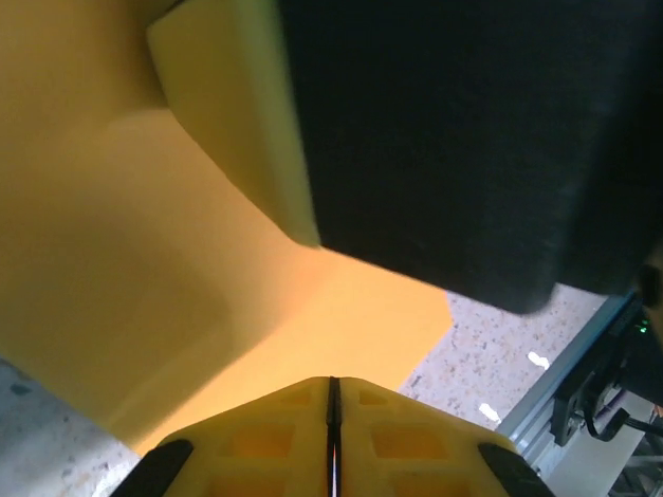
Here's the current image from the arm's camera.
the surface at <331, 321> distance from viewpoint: 119 millimetres
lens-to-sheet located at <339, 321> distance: 121 millimetres
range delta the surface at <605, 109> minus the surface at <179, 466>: -20 millimetres
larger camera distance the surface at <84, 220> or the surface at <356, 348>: the surface at <356, 348>
